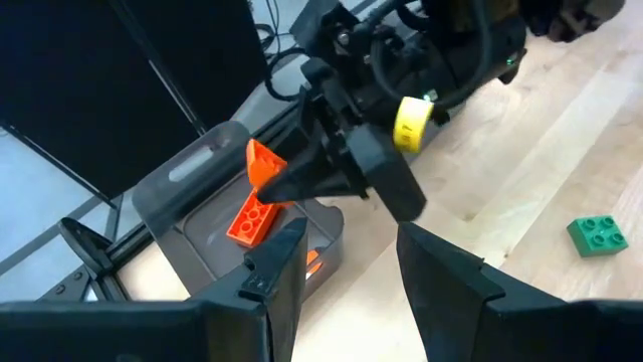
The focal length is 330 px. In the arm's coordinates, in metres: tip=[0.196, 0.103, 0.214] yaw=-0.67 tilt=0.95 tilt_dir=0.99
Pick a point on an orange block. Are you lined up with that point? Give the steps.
Orange block: at (251, 225)
Spot straight below the gripper: (367, 343)
Gap right in the picture ≈ -0.113 m
Gap up in the picture ≈ 0.112 m
Picture right, in the arm's axes = (cos(yaw), sin(yaw)) = (cos(-0.67), sin(-0.67)) = (0.784, -0.621)
Picture up, in the arm's axes = (-sin(yaw), cos(yaw)) = (0.621, 0.784)
Move = gap right · picture right + gap up · picture up = -0.113 · (0.784, -0.621) + 0.112 · (0.621, 0.784) = (-0.019, 0.158) m
New position = tip + move = (0.196, 0.103) + (-0.019, 0.158) = (0.177, 0.261) m
Distance to move = √((-0.019)² + 0.158²) = 0.159 m
Lined up (within 0.02 m)? 0.159 ≥ 0.02, so no
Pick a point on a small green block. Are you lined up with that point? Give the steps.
Small green block: at (595, 231)
Spot straight below the gripper: (367, 343)
Gap right in the picture ≈ 0.217 m
Gap up in the picture ≈ 0.085 m
Picture right, in the arm's axes = (cos(yaw), sin(yaw)) = (cos(-0.67), sin(-0.67)) = (0.784, -0.621)
Picture up, in the arm's axes = (-sin(yaw), cos(yaw)) = (0.621, 0.784)
Move = gap right · picture right + gap up · picture up = 0.217 · (0.784, -0.621) + 0.085 · (0.621, 0.784) = (0.223, -0.068) m
New position = tip + move = (0.196, 0.103) + (0.223, -0.068) = (0.419, 0.035) m
Distance to move = √(0.223² + (-0.068)²) = 0.233 m
Lined up (within 0.02 m)? 0.233 ≥ 0.02, so no
